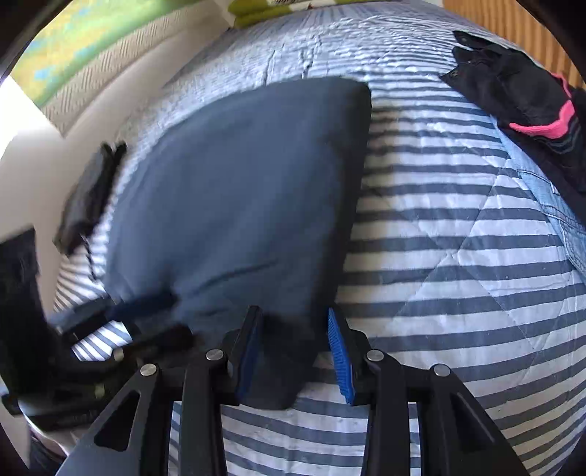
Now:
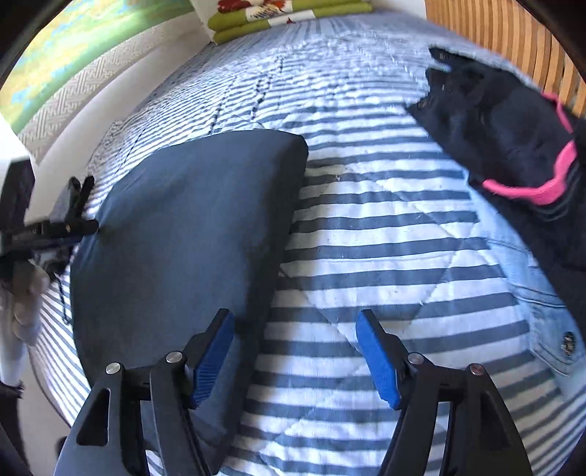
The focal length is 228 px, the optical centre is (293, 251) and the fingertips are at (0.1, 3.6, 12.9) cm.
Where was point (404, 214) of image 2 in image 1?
[453, 147]
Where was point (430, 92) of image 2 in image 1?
[458, 65]
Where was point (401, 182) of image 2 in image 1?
[446, 125]
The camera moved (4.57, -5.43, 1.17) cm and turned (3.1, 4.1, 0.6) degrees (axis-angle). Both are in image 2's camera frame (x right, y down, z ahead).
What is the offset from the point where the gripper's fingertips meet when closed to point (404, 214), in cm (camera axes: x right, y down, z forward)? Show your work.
In image 1: (453, 147)
Lens distortion: too large to triangulate
Estimated depth ~ 13.9 cm
Right of the camera ~ 7.5 cm
Down from the camera ~ -2.5 cm
From the fingertips = (right, down, depth) - fingertips = (7.5, -2.5, 13.9) - (0.1, 3.6, 12.9) = (7.4, -6.1, 1.0) cm
Would the fingertips close on that exact spot? no
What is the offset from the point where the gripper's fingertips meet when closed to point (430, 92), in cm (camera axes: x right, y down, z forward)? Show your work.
In image 1: (458, 65)
Lens distortion: too large to triangulate
Estimated depth ~ 15.6 cm
Right of the camera ~ 13.9 cm
Down from the camera ~ -16.1 cm
From the fingertips = (right, down, depth) - fingertips = (13.9, -16.1, 15.6) - (0.1, 3.6, 12.9) = (13.8, -19.7, 2.7) cm
Would the fingertips close on that exact spot? no
